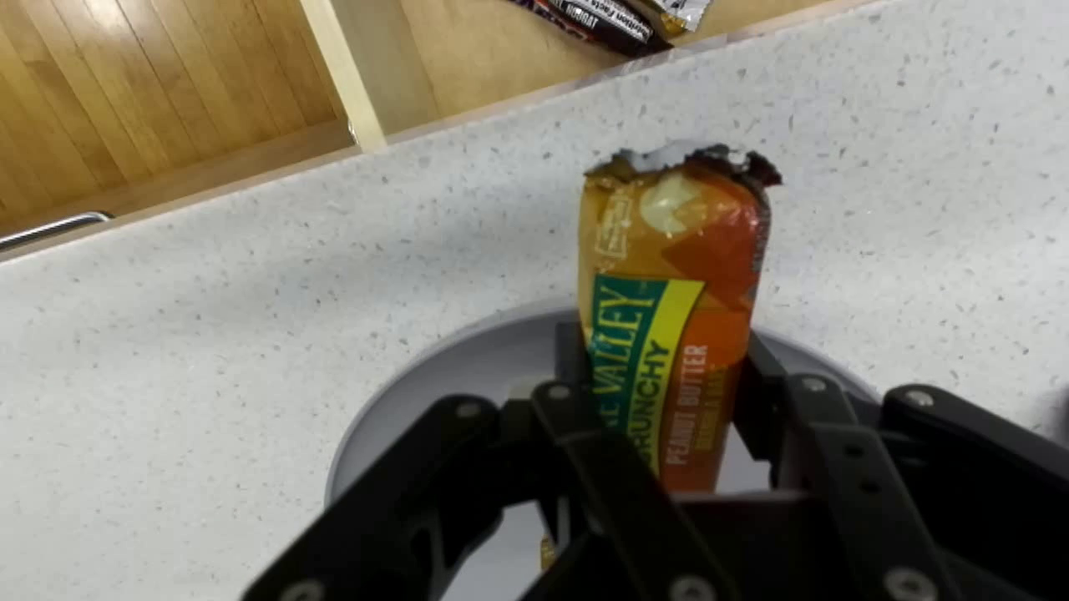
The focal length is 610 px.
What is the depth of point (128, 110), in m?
1.122
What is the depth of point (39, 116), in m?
1.146
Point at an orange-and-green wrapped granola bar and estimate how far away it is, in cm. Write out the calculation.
Position in the image: (672, 283)
Edges: (577, 294), (750, 330)
Size in the image = √((750 − 577)² + (330 − 294)²) = 177 px
Real size ≈ 4.0 cm
Distance from the camera = focal length × real size / size in the image = 610 × 4.0 / 177 = 13.8 cm
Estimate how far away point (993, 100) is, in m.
0.183
